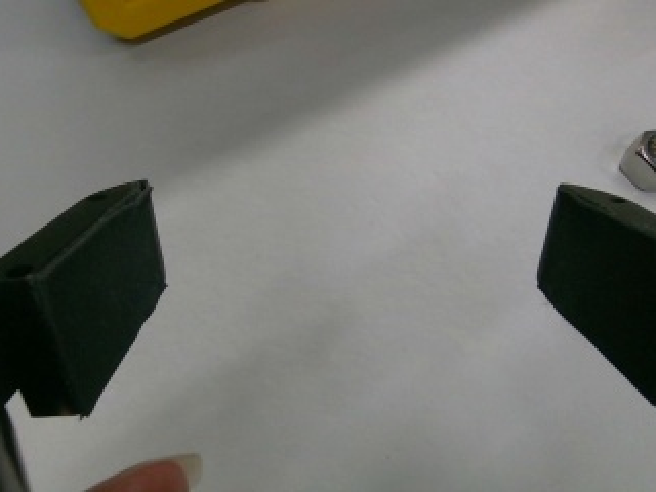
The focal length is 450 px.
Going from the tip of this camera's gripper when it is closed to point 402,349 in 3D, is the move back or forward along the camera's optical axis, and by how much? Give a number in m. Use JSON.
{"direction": "forward", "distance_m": 0.041}

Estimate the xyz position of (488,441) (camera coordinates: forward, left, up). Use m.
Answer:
(0.137, -0.050, -0.060)

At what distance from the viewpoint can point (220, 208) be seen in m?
0.17

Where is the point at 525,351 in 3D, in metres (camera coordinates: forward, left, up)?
(0.148, -0.066, -0.035)

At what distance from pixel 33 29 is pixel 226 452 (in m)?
0.22

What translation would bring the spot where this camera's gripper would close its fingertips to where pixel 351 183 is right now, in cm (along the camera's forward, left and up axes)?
(7.0, -0.5, 2.0)

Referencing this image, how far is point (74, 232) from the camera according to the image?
0.07 meters

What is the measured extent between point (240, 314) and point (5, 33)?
7.58 inches

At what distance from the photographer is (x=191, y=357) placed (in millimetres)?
148

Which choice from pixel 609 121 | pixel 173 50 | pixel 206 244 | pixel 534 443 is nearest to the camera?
pixel 534 443

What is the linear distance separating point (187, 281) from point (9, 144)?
0.346ft

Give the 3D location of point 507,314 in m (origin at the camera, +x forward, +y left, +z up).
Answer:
(0.154, -0.062, -0.024)

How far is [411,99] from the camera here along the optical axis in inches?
7.72

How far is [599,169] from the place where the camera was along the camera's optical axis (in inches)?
7.05

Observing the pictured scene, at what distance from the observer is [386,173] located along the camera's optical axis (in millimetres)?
179

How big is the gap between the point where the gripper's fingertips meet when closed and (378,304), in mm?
56

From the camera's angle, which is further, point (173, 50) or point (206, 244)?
point (173, 50)

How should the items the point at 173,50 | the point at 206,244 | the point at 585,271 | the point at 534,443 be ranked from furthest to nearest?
the point at 173,50 → the point at 206,244 → the point at 534,443 → the point at 585,271

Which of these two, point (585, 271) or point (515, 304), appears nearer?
point (585, 271)

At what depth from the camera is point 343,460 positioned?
13.4cm

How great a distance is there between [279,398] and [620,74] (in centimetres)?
20.4

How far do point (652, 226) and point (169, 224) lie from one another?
0.492 ft

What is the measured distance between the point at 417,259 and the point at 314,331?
4.6 centimetres

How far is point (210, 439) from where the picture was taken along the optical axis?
5.39 inches

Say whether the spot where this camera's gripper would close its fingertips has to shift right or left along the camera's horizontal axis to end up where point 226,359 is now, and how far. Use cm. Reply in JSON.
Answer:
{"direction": "left", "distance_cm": 3.8}

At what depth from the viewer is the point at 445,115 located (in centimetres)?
19.2

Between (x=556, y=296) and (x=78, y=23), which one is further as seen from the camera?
(x=78, y=23)
